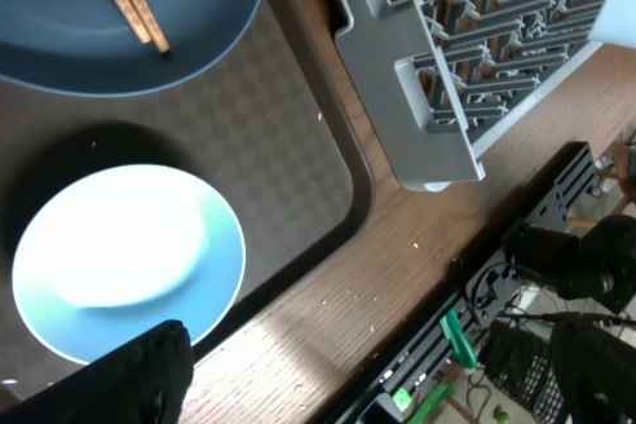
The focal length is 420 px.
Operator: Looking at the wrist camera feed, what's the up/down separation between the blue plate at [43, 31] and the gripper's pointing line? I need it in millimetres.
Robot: 50 mm up relative to the gripper axis.
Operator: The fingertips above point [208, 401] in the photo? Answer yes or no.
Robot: Yes.
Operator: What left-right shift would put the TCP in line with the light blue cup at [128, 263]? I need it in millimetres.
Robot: Roughly 159 mm to the left.
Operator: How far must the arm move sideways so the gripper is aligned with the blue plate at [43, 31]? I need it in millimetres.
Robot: Probably 187 mm to the left.
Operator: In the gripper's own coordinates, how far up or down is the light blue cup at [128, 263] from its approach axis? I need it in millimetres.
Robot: The TCP, moving up or down in the gripper's own frame to center on the light blue cup at [128, 263], needs to go 92 mm down.
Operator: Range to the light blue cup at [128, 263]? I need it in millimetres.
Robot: The light blue cup at [128, 263] sits about 277 mm away.
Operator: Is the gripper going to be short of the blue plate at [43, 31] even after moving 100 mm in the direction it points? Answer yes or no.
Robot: yes
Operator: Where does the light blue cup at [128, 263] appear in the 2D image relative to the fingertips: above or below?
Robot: In the 2D image, the light blue cup at [128, 263] is above the fingertips.
